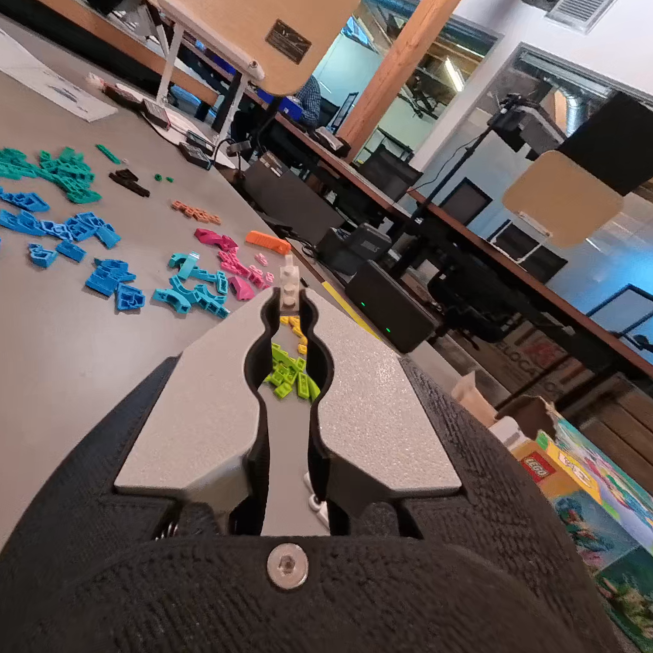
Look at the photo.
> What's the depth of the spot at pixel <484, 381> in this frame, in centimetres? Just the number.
342.4
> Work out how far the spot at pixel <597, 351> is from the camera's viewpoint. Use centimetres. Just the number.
140.4
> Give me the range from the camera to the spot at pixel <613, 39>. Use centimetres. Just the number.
306.4
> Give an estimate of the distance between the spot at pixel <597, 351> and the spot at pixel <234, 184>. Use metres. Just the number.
1.417
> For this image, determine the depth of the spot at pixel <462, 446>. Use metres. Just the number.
0.075
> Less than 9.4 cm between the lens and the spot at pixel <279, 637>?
Yes.
